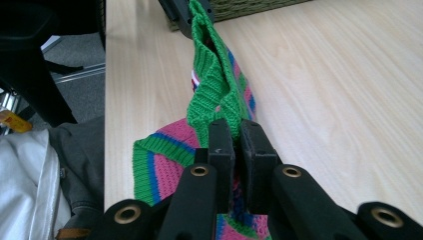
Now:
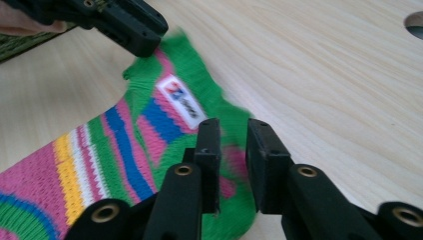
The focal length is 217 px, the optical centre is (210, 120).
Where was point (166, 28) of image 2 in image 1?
moved
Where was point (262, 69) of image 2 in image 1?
out of view
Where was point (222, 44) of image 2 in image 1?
[387, 73]
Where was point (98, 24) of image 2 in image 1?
moved
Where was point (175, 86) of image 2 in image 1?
moved
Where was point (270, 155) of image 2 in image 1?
on the gripper
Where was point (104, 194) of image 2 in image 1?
hidden
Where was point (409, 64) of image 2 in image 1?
out of view
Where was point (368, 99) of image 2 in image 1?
out of view
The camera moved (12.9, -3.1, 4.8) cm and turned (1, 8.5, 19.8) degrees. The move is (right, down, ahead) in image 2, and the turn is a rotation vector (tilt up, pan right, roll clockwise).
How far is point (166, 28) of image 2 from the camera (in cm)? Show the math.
Same point in image 1: it moved, so can't triangulate
Estimated depth ~ 16.5 cm
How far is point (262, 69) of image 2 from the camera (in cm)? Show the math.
Same point in image 1: out of view, so can't triangulate
Estimated depth ~ 21.5 cm
